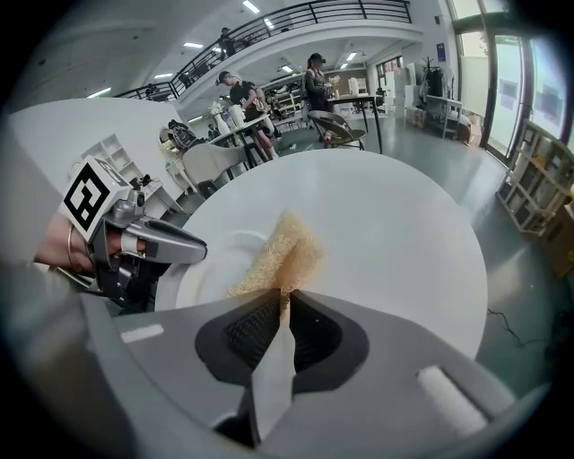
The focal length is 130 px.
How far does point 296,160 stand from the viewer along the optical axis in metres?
0.32

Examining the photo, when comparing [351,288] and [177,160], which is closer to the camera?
[351,288]

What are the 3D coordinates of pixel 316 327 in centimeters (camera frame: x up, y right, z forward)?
(-6.6, 1.9, 7.4)

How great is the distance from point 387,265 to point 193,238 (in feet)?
0.82

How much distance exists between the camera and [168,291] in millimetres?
167

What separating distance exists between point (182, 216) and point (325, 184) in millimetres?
2545

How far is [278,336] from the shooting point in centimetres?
11.4

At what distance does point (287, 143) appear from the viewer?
2.77 metres

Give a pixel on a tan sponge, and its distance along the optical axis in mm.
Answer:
(280, 259), 116 mm

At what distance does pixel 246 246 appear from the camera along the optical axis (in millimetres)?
176

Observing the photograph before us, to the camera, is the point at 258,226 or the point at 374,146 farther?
the point at 374,146

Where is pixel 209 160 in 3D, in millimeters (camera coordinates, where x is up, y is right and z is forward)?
(465, -552, 835)

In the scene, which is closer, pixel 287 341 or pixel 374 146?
pixel 287 341

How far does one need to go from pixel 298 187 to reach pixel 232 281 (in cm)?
18.3

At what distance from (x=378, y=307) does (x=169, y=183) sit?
3.36 m

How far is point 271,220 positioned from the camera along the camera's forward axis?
0.20 meters

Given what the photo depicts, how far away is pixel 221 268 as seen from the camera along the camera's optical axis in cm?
17.1

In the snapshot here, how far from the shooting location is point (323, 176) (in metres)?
0.24
